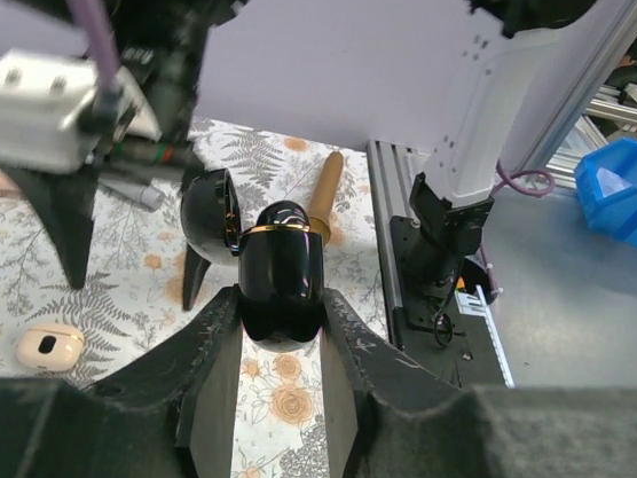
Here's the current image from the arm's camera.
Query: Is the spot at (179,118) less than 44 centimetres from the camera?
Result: yes
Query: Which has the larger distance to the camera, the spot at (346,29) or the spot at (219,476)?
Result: spot at (346,29)
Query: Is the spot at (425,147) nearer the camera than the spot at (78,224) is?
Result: no
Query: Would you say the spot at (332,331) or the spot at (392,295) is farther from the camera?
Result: spot at (392,295)
